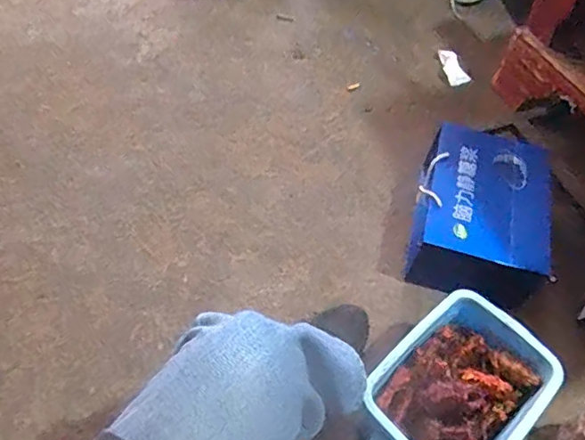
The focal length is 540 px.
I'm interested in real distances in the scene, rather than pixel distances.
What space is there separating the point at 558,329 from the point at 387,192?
41.6 centimetres

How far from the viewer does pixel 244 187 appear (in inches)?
43.82

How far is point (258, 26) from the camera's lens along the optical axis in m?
1.411

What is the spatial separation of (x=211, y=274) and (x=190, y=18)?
30.99 inches

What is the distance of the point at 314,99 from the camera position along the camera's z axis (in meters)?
1.298

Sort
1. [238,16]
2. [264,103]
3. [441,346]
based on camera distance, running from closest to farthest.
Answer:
1. [441,346]
2. [264,103]
3. [238,16]

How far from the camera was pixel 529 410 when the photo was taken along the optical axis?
0.737 metres

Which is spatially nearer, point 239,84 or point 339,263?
point 339,263

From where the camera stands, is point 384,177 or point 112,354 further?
point 384,177

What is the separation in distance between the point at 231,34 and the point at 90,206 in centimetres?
62.3

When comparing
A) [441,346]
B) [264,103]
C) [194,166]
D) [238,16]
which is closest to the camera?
[441,346]

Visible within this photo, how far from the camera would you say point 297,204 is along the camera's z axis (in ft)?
3.616

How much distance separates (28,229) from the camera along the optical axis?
1017mm

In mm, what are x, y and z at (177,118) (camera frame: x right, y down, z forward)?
(-264, -234, 1232)

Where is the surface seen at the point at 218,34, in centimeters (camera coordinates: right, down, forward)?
(-19.4, -48.7, 141.4)

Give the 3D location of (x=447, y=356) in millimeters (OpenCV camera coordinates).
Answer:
(238, 210, 822)

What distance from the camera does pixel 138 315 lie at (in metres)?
0.934

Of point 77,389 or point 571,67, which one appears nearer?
point 77,389

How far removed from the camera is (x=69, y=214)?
1.045 metres

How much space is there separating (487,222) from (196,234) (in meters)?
0.539

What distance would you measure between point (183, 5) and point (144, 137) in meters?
0.486

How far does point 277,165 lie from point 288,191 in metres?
0.081

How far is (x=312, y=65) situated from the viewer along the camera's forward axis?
53.88 inches
